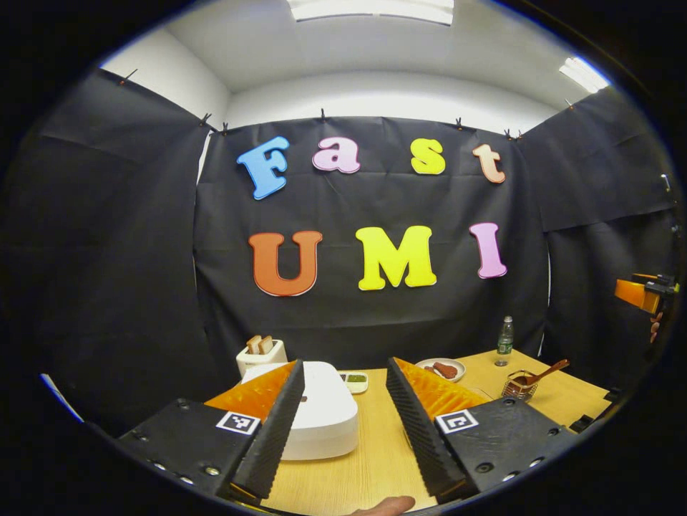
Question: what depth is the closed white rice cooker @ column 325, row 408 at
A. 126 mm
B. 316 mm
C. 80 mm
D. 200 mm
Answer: B

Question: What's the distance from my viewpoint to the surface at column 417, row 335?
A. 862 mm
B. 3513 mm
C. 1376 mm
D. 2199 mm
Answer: A

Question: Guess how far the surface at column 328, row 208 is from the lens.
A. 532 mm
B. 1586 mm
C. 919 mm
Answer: C

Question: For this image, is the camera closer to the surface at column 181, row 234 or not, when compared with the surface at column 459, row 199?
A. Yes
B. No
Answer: A

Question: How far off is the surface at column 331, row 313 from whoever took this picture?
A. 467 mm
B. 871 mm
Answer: B

